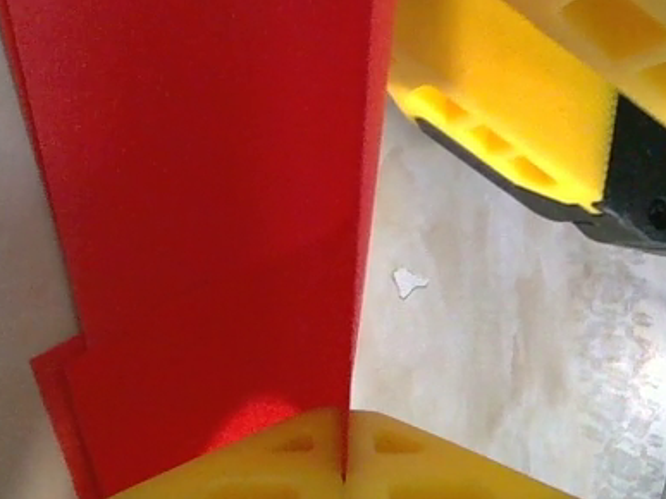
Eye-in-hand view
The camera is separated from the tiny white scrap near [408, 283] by 15.6 centimetres.
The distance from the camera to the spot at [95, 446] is 8.6 centimetres.
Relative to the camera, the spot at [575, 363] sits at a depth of 27.2 centimetres.
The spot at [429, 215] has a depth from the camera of 16.6 centimetres.
